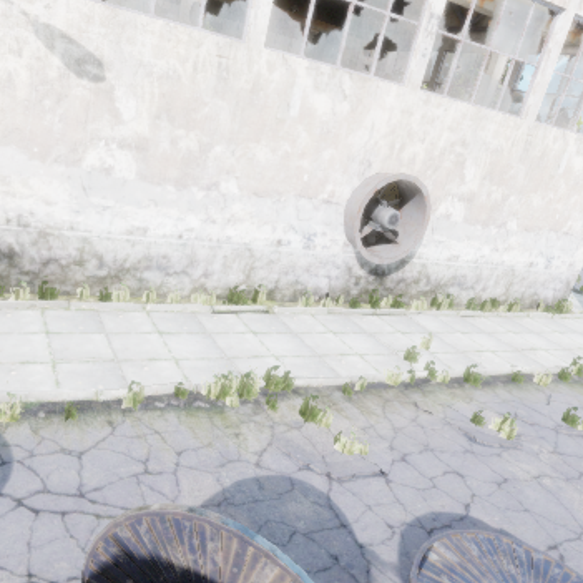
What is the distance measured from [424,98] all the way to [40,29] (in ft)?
27.5

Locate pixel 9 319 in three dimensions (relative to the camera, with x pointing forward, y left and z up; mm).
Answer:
(8953, 4985, -504)

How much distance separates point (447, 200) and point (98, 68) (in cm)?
924

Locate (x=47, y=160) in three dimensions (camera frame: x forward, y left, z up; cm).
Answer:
(934, 446, 237)

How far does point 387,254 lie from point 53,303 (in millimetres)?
7940

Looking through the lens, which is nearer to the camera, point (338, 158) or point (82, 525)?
point (82, 525)

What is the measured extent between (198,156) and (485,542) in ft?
27.4

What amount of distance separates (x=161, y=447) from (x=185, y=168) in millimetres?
5947

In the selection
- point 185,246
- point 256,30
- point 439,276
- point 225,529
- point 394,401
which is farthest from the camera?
point 439,276

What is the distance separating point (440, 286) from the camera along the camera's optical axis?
615 inches

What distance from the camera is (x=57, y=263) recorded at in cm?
1012

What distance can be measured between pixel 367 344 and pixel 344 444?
448 centimetres

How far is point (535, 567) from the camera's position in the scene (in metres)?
5.24

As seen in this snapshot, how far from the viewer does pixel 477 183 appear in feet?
48.2

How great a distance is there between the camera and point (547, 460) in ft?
29.5

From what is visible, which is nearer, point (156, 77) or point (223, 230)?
point (156, 77)

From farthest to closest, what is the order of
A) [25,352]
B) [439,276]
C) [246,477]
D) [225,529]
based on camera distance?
[439,276], [25,352], [246,477], [225,529]

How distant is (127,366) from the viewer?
848 centimetres

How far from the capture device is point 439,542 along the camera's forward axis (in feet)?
17.1

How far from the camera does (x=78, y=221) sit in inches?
394

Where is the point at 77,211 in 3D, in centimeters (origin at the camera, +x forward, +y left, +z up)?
(993, 415, 153)

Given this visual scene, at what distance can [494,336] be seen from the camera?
1444 cm

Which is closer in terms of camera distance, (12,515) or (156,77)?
(12,515)
